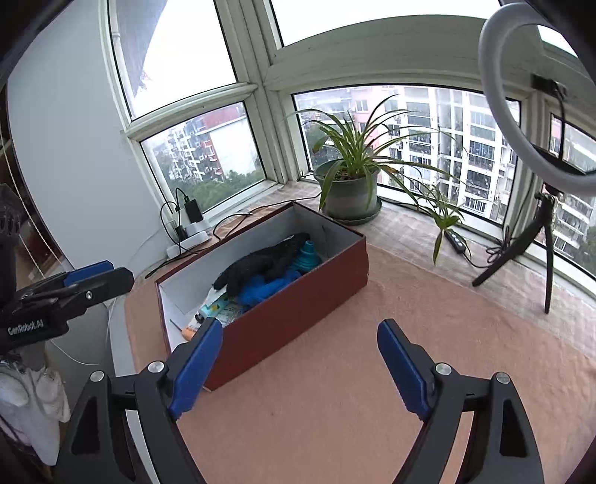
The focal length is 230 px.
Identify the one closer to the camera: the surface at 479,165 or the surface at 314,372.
The surface at 314,372, by the look of it.

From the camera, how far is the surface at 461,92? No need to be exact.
0.27 meters or so.

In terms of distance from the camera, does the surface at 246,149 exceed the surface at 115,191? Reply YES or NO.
YES.

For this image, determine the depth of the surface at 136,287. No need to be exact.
0.52 meters.

